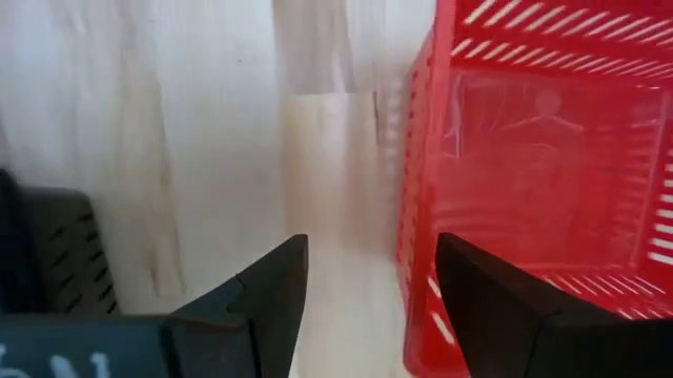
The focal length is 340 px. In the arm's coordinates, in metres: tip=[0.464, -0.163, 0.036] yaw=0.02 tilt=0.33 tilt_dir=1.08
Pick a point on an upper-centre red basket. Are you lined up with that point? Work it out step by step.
Upper-centre red basket: pixel (547, 180)
Where the gripper would land: (348, 227)
Offset right in the image ≈ 0.095 m
Offset up in the image ≈ 0.021 m
Image right, in the arm's axes = (cos(yaw), sin(yaw)) = (cos(0.02), sin(0.02)) = (1.000, 0.020)
Image up, in the arm's axes = (-sin(yaw), cos(yaw)) = (-0.020, 1.000)
Move = offset right × image right + offset up × image up = 0.095 × (1.000, 0.020) + 0.021 × (-0.020, 1.000) = (0.095, 0.023) m
New position = tip + move = (0.464, -0.163) + (0.095, 0.023) = (0.559, -0.140) m
Distance to move = √(0.095² + 0.023²) = 0.098 m
Lined up (within 0.02 m)? 0.098 ≥ 0.02, so no
